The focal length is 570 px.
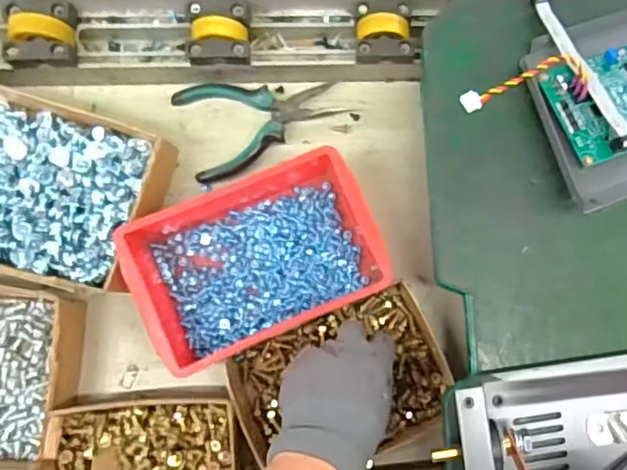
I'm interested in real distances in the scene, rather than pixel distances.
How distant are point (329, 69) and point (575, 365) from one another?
346 millimetres

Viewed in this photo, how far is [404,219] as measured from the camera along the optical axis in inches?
21.77

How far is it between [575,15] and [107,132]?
41.5 cm

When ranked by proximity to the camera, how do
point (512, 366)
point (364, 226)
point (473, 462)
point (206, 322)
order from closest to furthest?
point (473, 462)
point (512, 366)
point (364, 226)
point (206, 322)

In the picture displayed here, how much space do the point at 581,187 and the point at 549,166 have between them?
45 millimetres

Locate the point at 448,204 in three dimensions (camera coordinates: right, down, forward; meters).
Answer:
(0.111, -0.025, 0.457)

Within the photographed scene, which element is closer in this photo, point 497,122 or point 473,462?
point 473,462

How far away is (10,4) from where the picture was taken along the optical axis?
560mm

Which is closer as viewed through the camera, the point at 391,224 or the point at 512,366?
the point at 512,366

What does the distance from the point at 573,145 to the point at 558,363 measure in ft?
0.569

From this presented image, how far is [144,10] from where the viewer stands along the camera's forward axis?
0.567m

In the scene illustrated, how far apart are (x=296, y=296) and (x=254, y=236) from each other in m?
0.069

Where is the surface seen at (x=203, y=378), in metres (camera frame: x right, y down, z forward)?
(-0.096, 0.134, 0.551)

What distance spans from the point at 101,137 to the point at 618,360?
48.2 centimetres

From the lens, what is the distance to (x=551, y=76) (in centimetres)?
43.8

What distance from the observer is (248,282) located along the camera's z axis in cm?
54.5

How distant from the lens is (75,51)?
558 mm

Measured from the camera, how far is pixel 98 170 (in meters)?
0.552

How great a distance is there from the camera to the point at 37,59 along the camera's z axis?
1.820 ft

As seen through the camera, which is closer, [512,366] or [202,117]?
[512,366]

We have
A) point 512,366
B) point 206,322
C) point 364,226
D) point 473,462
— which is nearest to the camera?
point 473,462

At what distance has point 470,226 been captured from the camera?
0.453m

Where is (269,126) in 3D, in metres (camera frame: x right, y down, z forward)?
(-0.035, -0.098, 0.549)
